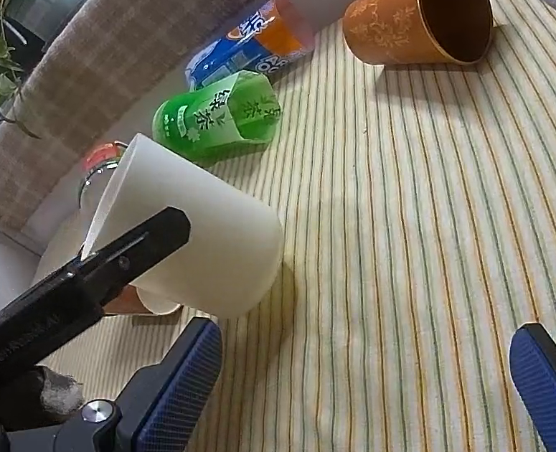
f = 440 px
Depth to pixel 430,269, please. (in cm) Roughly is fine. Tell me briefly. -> The distance from the camera to pixel 430,269 is 20 centimeters.
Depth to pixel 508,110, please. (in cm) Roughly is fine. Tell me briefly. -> The distance from the camera to pixel 508,110 is 21 centimeters.
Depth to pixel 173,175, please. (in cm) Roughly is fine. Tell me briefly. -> The distance from the camera to pixel 173,175 is 21 centimeters.
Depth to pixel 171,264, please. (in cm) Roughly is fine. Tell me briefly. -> The distance from the camera to pixel 171,264 is 21 centimeters.
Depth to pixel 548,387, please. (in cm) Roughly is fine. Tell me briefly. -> The distance from the camera to pixel 548,387 is 8 centimeters.
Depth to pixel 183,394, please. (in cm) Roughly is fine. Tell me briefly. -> The distance from the camera to pixel 183,394 is 9 centimeters.
